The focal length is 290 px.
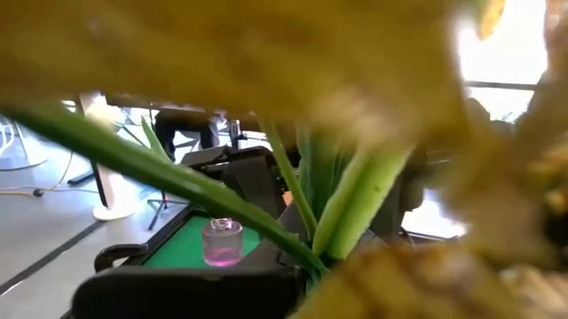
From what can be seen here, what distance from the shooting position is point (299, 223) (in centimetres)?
8.3

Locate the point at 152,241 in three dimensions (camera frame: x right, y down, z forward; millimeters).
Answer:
(-245, 144, 520)

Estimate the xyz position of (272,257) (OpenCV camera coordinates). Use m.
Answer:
(-0.003, 0.021, 0.063)

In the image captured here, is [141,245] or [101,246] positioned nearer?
[141,245]

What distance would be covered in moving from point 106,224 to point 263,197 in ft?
7.25

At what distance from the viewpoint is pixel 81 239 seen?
1811 millimetres

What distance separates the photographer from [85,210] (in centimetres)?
211.3

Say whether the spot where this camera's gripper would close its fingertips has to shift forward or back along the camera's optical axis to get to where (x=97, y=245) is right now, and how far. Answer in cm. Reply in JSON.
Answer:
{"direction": "forward", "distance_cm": 166.5}

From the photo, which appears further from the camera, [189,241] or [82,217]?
[82,217]

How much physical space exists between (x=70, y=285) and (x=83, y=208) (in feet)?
2.65

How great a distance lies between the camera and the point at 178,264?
496 millimetres

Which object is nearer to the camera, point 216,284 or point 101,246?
point 216,284

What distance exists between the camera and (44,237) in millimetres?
1811

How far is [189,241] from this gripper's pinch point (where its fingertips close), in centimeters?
50.3

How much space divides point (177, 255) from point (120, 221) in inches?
70.45

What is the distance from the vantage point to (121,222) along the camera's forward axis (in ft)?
6.56

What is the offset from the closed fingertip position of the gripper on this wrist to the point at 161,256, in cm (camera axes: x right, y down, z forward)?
(-23.3, 14.9, 40.2)

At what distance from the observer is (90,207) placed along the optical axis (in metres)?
2.14

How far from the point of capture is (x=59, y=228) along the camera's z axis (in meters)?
1.90

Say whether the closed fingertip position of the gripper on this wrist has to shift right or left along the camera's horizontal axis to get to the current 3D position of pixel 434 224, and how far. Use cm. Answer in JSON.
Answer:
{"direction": "right", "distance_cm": 30.0}

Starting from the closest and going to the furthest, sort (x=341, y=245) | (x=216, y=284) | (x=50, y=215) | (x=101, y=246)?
(x=216, y=284), (x=341, y=245), (x=101, y=246), (x=50, y=215)

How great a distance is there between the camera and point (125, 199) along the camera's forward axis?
2108mm

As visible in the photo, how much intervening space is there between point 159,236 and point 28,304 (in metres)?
1.41

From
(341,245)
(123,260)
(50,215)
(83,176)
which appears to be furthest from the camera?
(83,176)

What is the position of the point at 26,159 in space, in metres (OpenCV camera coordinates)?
(-2.590, -0.034, 2.829)

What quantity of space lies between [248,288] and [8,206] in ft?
9.57

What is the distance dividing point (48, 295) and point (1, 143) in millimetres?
2723
